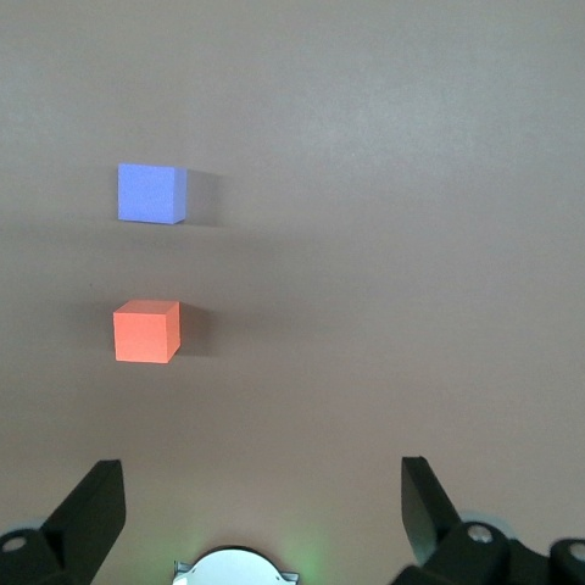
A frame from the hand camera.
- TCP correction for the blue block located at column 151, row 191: Left 138mm, up 129mm
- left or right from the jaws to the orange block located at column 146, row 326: Left
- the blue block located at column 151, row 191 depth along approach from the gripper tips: 356mm
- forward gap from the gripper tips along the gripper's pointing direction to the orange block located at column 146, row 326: 378mm
